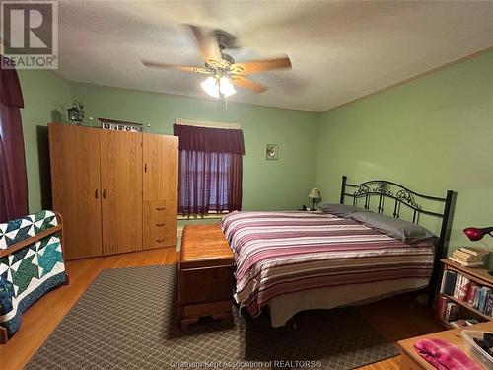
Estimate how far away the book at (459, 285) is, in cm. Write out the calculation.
Edges: (461, 274), (457, 298)
Real size ≈ 21.0 cm
Size in the image = √((461 − 457)² + (298 − 274)²) = 24 px
Focal length ≈ 220 px
Depth = focal length × real size / size in the image = 220 × 21.0 / 24 = 192.5 cm
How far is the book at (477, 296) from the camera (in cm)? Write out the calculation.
Edges: (477, 285), (477, 309)
Real size ≈ 19.2 cm
Size in the image = 309 − 285 = 24 px
Depth = focal length × real size / size in the image = 220 × 19.2 / 24 = 176.0 cm
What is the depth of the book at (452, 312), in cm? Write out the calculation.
Edges: (452, 302), (447, 322)
Real size ≈ 19.0 cm
Size in the image = √((452 − 447)² + (322 − 302)²) = 21 px
Depth = focal length × real size / size in the image = 220 × 19.0 / 21 = 199.0 cm
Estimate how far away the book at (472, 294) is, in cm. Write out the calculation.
Edges: (475, 283), (470, 305)
Real size ≈ 18.4 cm
Size in the image = √((475 − 470)² + (305 − 283)²) = 23 px
Depth = focal length × real size / size in the image = 220 × 18.4 / 23 = 176.0 cm
